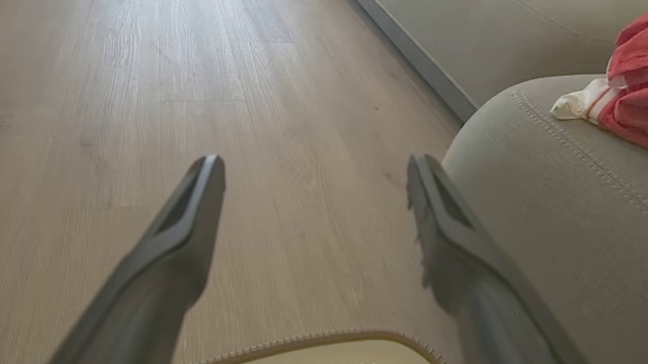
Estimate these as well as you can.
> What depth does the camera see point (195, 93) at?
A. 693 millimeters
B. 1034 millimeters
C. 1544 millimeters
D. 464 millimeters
B
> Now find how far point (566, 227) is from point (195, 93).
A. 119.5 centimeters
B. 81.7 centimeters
B
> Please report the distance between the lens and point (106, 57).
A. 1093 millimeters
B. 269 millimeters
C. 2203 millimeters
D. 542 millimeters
A
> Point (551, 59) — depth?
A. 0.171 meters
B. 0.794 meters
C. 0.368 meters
B
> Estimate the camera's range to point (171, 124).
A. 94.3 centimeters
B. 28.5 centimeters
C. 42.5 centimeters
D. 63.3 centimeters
A
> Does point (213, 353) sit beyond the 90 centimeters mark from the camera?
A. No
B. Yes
A
